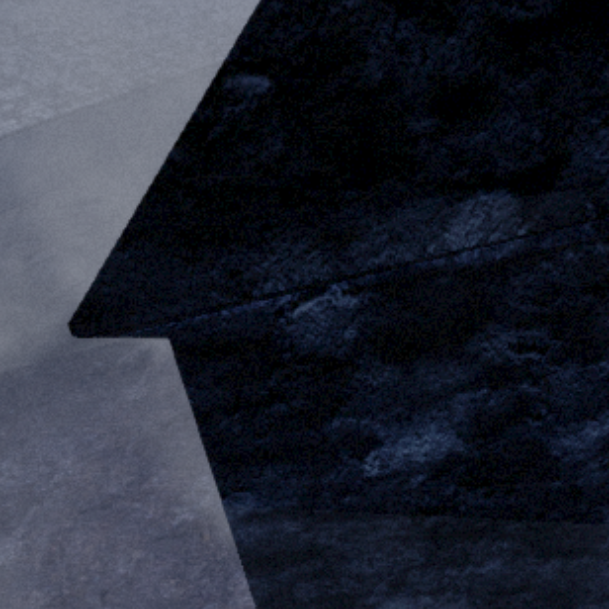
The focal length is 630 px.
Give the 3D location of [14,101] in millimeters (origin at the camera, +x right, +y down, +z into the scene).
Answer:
(-12762, -8909, 26378)

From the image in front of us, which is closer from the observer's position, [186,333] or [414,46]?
[414,46]

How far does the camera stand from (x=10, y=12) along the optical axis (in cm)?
3016

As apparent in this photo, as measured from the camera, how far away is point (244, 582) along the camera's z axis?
21.3ft

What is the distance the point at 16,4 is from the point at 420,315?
36614 millimetres

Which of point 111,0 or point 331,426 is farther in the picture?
point 111,0

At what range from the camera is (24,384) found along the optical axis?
1116cm

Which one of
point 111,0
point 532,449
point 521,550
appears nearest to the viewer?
point 532,449

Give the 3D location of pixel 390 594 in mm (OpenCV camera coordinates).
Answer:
(182, 642, 1442)

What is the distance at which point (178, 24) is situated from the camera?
3628 centimetres

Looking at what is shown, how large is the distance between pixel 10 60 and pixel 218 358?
32.0 meters

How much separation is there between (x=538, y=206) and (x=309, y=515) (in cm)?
75

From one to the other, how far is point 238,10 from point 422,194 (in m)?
43.6

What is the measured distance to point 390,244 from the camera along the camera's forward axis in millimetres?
1089

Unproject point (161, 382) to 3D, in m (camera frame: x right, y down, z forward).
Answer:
(-2.44, 1.30, 10.37)

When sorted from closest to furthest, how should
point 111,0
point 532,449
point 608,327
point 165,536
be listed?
point 608,327, point 532,449, point 165,536, point 111,0

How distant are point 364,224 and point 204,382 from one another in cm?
42

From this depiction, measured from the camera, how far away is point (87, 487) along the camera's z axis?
27.0ft

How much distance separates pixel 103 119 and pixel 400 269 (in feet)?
102

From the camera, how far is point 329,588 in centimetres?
142

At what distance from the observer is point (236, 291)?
3.56 ft

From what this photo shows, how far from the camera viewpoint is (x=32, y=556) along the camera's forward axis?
725 centimetres
